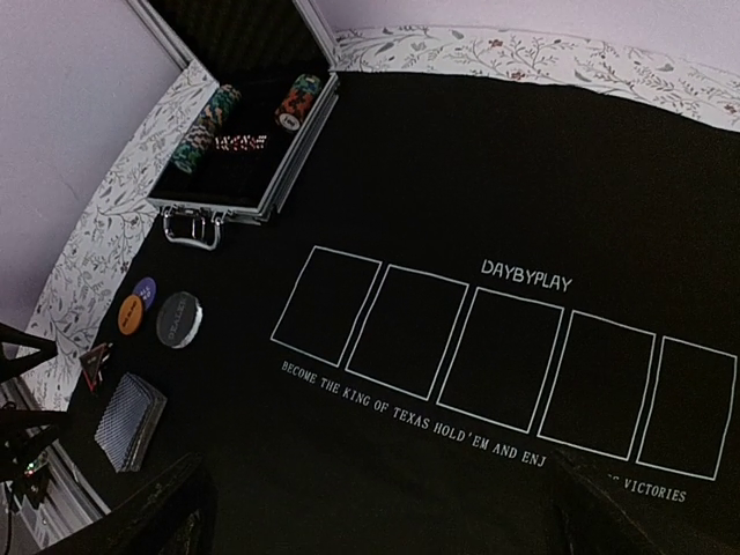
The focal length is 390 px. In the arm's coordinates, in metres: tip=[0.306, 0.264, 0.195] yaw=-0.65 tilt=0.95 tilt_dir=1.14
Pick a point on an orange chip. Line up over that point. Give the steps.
Orange chip: pixel (132, 309)
Where the gripper would land: (455, 464)
Error right in the picture ≈ -0.348 m
Error up in the picture ≈ 0.159 m
Picture right, in the arm's axes = (cos(yaw), sin(yaw)) = (cos(-0.65), sin(-0.65)) = (0.796, -0.605)
Picture up, in the arm's axes = (-sin(yaw), cos(yaw)) = (0.605, 0.796)
Move = error right × picture right + error up × picture up = -0.348 × (0.796, -0.605) + 0.159 × (0.605, 0.796) = (-0.181, 0.337) m
Goal = tip + move = (0.306, 0.264) + (-0.181, 0.337) = (0.125, 0.601) m
Distance to move = √((-0.181)² + 0.337²) = 0.383 m
Lined up before the move (within 0.02 m)? 0.383 ≥ 0.02, so no
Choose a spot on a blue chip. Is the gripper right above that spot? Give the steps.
Blue chip: pixel (145, 289)
Where the gripper would land: (455, 464)
Error right in the picture ≈ -0.336 m
Error up in the picture ≈ 0.184 m
Picture right, in the arm's axes = (cos(yaw), sin(yaw)) = (cos(-0.65), sin(-0.65)) = (0.796, -0.605)
Picture up, in the arm's axes = (-sin(yaw), cos(yaw)) = (0.605, 0.796)
Move = error right × picture right + error up × picture up = -0.336 × (0.796, -0.605) + 0.184 × (0.605, 0.796) = (-0.156, 0.350) m
Goal = tip + move = (0.306, 0.264) + (-0.156, 0.350) = (0.150, 0.614) m
Distance to move = √((-0.156)² + 0.350²) = 0.383 m
Lined up (within 0.02 m)? 0.383 ≥ 0.02, so no
